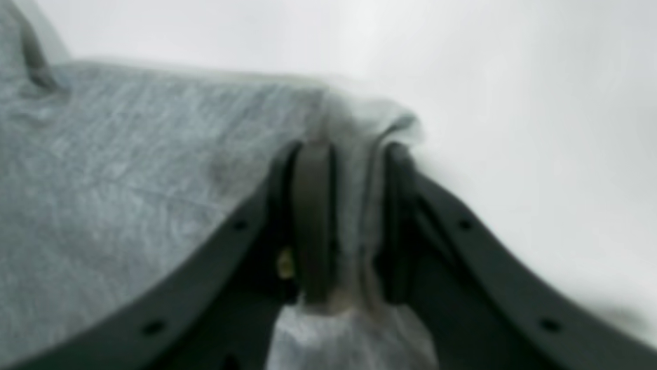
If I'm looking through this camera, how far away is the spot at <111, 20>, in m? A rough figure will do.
0.15
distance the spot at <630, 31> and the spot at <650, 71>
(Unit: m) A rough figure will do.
0.01
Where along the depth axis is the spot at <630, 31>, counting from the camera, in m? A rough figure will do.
0.09
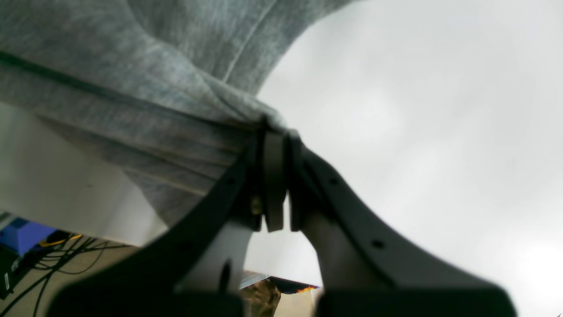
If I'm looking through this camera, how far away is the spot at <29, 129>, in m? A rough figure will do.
0.12
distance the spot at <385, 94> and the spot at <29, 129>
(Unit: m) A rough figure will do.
0.19
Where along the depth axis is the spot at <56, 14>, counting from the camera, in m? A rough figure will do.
0.10
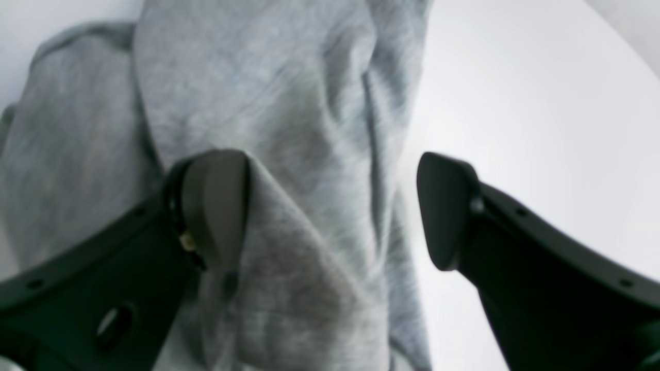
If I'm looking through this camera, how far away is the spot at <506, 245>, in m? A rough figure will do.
0.07
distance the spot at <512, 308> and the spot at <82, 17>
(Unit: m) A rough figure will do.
0.25
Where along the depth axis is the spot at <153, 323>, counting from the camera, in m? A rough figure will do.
0.07
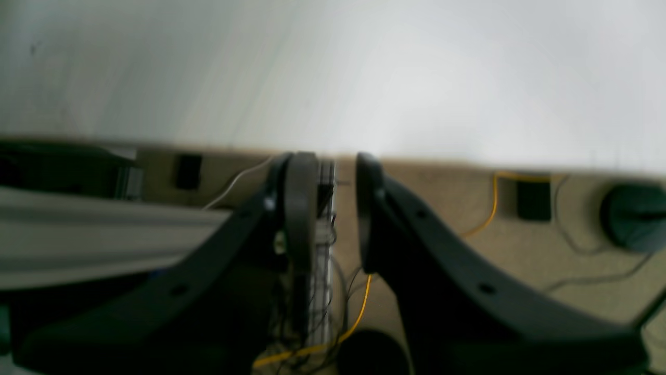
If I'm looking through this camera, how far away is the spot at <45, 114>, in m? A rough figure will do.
0.26
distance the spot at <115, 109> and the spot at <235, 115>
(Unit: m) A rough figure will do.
0.11
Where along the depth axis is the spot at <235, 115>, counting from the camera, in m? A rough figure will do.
0.23
